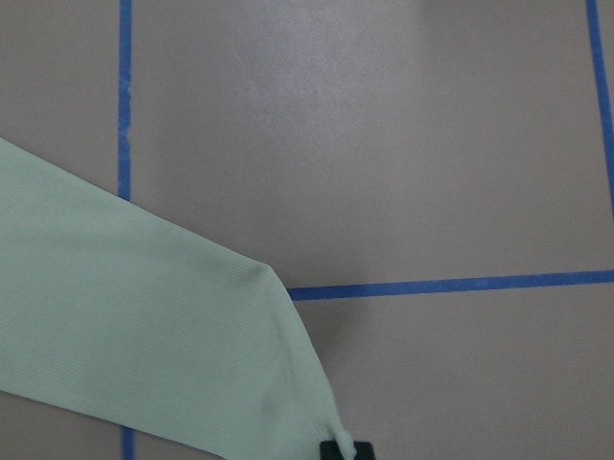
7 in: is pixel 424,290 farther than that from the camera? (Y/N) Y
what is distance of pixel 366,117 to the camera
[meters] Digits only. 0.365
